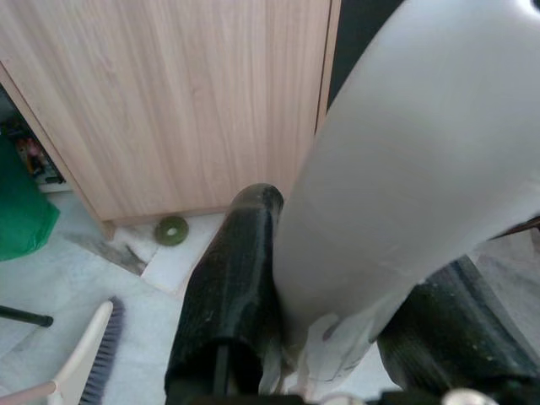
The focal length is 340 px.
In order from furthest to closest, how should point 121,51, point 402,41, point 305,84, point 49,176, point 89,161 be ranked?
point 49,176 → point 89,161 → point 305,84 → point 121,51 → point 402,41

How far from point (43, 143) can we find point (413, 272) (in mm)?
789

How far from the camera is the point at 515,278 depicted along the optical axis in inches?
34.47

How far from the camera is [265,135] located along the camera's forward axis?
746mm

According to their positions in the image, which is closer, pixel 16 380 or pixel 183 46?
pixel 183 46

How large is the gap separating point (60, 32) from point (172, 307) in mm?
604

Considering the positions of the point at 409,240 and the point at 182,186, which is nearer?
the point at 409,240

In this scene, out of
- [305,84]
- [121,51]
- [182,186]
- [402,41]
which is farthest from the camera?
[182,186]

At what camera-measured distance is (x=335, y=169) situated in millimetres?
68

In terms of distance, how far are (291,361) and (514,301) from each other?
991 mm

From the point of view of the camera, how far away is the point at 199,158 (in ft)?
2.536

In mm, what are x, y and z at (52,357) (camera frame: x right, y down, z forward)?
(-475, 341, 747)

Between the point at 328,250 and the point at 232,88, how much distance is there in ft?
2.065

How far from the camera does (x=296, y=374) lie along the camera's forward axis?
3.03 inches

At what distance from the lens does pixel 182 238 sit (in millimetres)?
937

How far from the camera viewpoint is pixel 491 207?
0.061 meters

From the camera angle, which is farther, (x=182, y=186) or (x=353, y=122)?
(x=182, y=186)

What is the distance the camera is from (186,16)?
548 mm

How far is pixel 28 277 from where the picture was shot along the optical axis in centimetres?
87.6

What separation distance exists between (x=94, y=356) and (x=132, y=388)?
4.44 inches

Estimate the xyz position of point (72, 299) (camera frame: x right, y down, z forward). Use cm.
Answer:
(-48.3, 23.9, 83.5)

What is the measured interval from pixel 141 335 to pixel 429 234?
83.7 centimetres

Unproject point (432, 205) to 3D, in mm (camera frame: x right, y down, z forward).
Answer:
(30, 1, 62)
